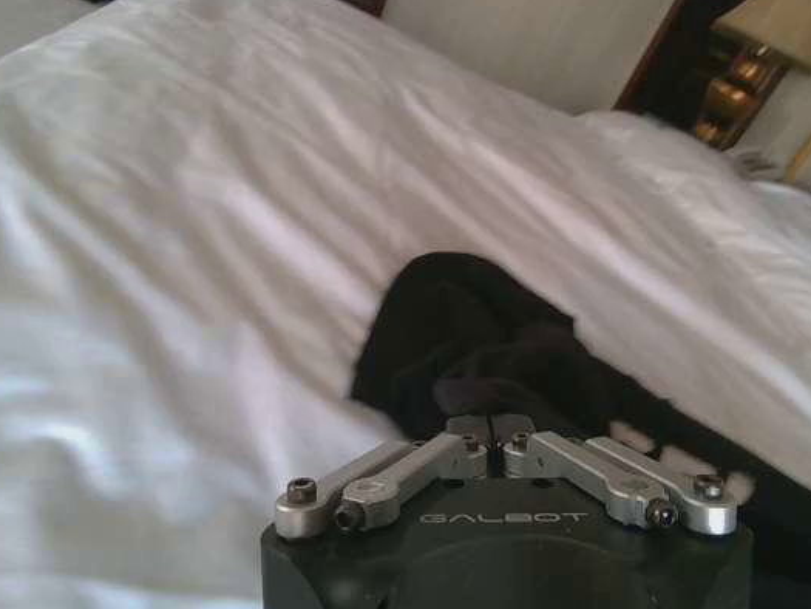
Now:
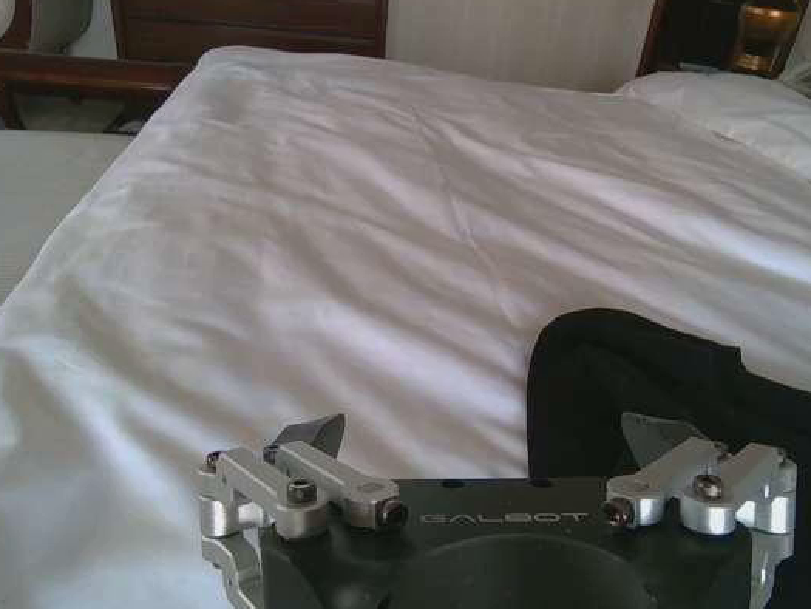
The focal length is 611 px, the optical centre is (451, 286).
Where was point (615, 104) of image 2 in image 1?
[568, 125]
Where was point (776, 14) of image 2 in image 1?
[738, 96]
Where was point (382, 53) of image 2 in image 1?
[378, 12]
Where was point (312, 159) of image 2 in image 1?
[270, 75]
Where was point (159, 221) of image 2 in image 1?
[109, 77]
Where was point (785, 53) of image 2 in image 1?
[739, 133]
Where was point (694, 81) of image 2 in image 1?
[645, 127]
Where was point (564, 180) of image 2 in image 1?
[491, 164]
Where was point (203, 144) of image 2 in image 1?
[171, 29]
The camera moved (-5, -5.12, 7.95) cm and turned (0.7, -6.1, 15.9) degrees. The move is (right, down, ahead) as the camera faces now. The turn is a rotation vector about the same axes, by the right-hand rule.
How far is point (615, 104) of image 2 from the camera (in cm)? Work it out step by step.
Same point in image 1: (568, 125)
Lens distortion: small
Without the rotation = (568, 125) rotated by (-0.7, 6.1, -15.9) degrees = (587, 94)
Disparity in x = 587 - 615 = -28 px
Pixels from centre = 587 - 451 = 136 px
Depth = (focal length · move right - pixels from centre · move ahead) / disparity = (611 · (-5) - 136 · 7.95) / (-28) = (-3055 - 1081.2) / (-28) = -4136.2 / (-28) = 147.7 cm
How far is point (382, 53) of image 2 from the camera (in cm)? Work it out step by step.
Same point in image 1: (378, 12)
Lens distortion: small
Without the rotation = (378, 12) rotated by (-0.7, 6.1, -15.9) degrees = (373, 45)
Disparity in x = 373 - 382 = -9 px, too small to triangulate
Depth ≈ 284.8 cm
